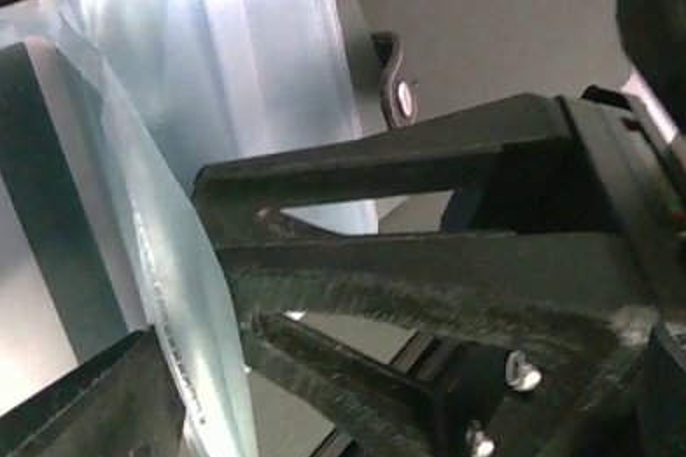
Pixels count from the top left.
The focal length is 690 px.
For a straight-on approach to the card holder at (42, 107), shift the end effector 66 millimetres left and 23 millimetres up.
